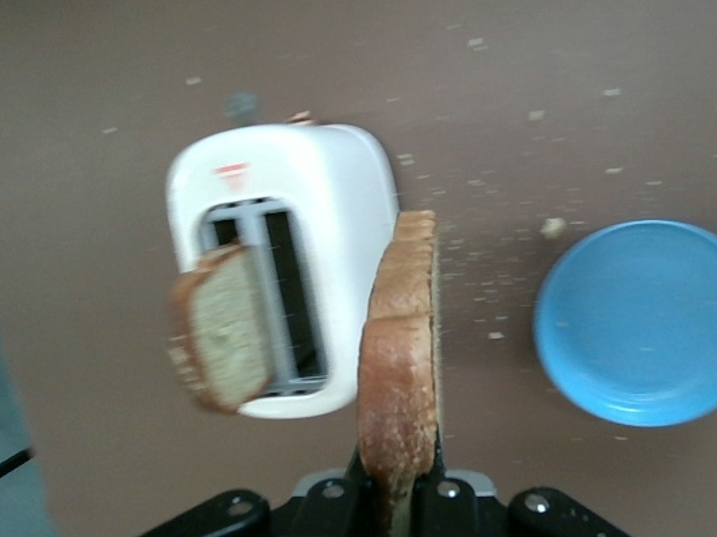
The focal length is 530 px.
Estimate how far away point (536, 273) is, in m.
0.508
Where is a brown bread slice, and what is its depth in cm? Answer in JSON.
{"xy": [401, 354], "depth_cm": 12.3}
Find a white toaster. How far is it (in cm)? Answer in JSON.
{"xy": [328, 192], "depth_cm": 36.7}
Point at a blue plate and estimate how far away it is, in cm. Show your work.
Location: (651, 323)
Edge pixels: (652, 220), (652, 427)
Apparent size = 427 - 220 = 207 px
Physical size ~ 19.7 cm
Distance from the camera = focal length * physical size / apparent size = 530 * 19.7 / 207 = 50.4 cm
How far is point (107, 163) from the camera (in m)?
0.563
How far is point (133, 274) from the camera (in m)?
0.585
